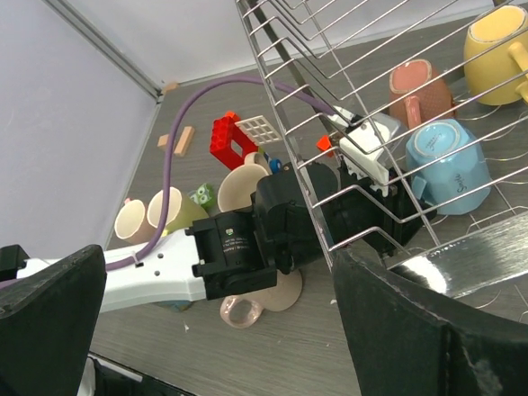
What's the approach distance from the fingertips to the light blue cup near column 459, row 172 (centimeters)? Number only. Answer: 21.6
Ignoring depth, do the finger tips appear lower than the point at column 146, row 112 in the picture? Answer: yes
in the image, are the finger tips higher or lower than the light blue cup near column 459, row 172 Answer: lower
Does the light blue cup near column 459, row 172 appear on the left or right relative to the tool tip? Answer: right
